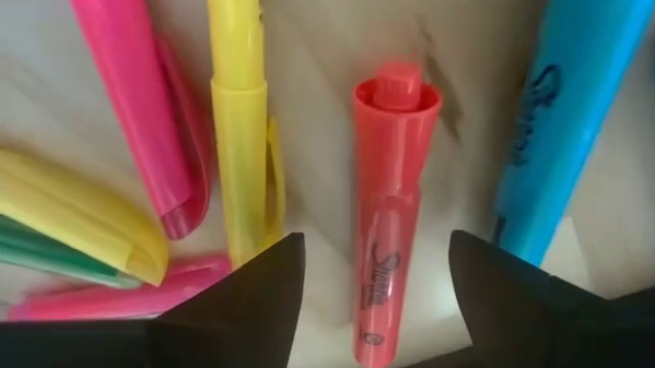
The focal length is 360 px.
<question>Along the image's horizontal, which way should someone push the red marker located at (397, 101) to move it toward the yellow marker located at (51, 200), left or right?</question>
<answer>Left.</answer>
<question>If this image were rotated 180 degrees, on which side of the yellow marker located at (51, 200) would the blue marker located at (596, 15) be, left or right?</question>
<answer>Left.</answer>
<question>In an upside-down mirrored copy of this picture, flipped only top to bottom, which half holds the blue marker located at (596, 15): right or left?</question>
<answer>Right.</answer>
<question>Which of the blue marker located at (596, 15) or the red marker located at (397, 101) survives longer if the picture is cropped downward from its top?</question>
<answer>The red marker.</answer>
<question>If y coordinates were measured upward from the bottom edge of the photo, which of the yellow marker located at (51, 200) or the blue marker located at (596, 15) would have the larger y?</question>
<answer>The blue marker.</answer>
